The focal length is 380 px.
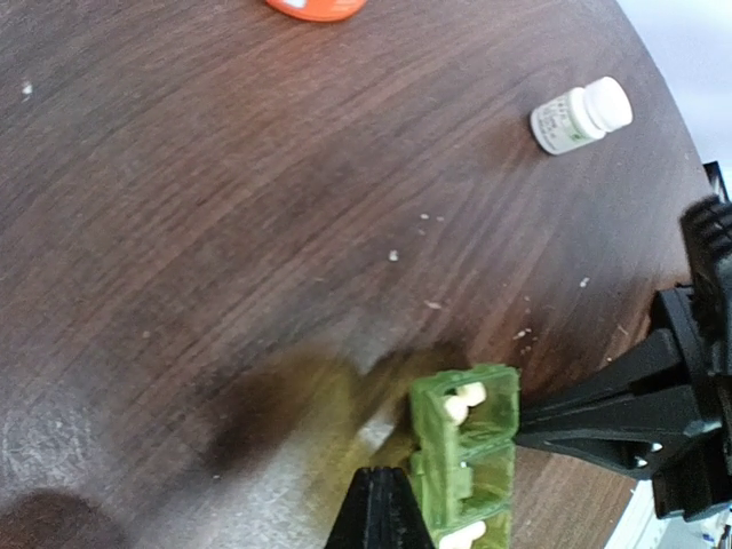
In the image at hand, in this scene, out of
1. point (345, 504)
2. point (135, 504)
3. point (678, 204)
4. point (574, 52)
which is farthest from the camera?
point (678, 204)

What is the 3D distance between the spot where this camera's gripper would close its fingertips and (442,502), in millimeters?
39

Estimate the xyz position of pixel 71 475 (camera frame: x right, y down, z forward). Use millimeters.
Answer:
(-97, 60, 86)

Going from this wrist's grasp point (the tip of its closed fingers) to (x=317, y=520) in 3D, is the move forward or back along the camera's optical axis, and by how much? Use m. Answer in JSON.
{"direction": "forward", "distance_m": 0.028}

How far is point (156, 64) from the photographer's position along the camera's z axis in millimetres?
106

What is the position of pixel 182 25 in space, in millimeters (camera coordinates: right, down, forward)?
(-73, -98, 110)

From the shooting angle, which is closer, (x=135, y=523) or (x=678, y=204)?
(x=135, y=523)

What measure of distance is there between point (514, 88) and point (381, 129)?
0.10 m

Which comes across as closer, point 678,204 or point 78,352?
point 78,352

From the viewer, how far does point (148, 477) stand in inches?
3.85

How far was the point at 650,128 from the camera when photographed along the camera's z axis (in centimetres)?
27.8

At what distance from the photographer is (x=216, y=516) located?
0.11 m

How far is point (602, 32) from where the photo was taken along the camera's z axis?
10.25 inches

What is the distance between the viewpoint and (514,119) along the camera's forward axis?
0.18 m

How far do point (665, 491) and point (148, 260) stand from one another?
0.743ft

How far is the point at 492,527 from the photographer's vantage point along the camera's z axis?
0.14 metres

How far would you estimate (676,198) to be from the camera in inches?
11.42

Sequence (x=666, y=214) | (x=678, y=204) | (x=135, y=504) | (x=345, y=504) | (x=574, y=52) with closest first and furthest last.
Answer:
(x=345, y=504) → (x=135, y=504) → (x=574, y=52) → (x=666, y=214) → (x=678, y=204)

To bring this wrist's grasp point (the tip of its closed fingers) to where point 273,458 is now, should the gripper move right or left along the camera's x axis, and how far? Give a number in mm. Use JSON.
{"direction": "left", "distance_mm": 35}

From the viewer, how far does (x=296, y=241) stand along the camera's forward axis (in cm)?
12.7

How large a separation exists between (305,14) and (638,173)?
269mm

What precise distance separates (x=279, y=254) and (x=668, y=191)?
13.83 inches

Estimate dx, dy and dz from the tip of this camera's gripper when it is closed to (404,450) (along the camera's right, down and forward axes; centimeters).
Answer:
(1.0, 1.0, 4.6)

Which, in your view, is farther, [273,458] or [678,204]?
[678,204]

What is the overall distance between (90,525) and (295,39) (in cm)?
19.3

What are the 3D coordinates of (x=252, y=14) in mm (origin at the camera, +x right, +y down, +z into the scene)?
(-49, -109, 122)

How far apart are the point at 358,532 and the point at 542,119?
0.20 metres
